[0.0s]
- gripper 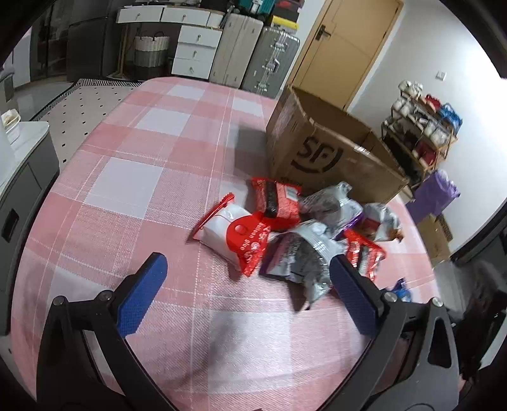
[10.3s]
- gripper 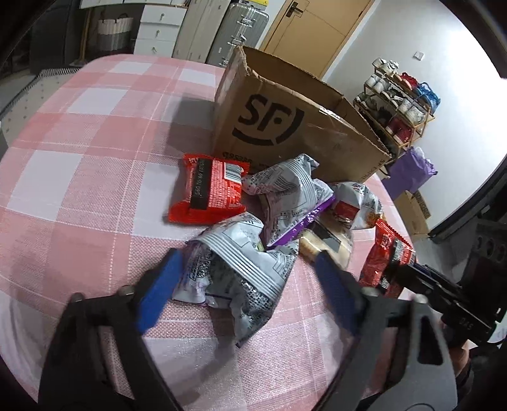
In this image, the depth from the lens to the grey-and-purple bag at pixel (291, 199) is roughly 152 millimeters.
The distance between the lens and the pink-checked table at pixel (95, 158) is 142 millimeters.
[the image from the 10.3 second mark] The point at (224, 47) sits 1279 millimeters from the camera.
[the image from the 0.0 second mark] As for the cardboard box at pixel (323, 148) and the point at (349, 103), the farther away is the point at (349, 103).
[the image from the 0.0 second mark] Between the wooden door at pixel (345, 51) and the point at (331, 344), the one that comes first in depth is the point at (331, 344).
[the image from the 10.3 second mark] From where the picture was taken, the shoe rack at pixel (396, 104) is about 1102 millimeters away.
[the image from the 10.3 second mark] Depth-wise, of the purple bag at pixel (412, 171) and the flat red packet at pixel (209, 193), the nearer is the flat red packet.
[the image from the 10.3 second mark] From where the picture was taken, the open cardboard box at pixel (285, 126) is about 162 millimeters away.
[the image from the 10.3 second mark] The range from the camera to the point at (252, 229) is 117 millimeters.
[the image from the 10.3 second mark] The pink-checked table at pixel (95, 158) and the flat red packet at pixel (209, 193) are 124 millimeters apart.
